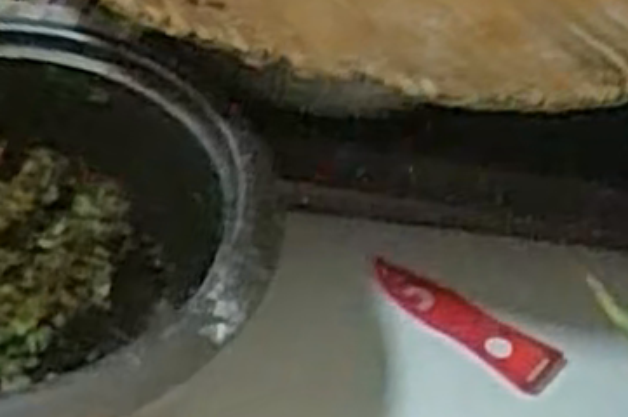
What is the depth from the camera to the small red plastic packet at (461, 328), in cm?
66.0
